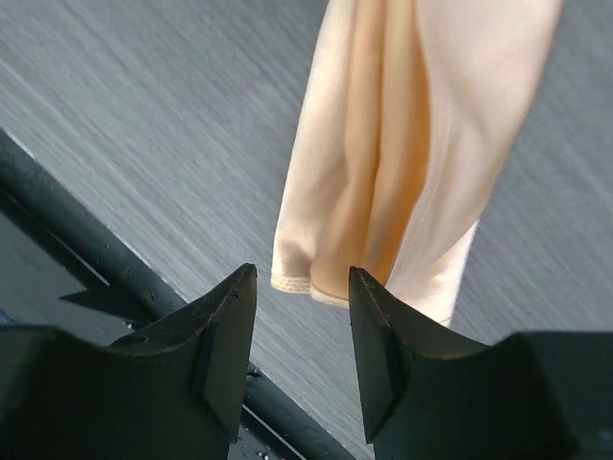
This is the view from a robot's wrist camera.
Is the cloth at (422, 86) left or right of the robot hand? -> right
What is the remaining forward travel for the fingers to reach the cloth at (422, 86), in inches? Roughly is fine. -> about 2 in
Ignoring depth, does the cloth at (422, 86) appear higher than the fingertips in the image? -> yes
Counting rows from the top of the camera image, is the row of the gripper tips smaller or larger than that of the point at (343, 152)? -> larger
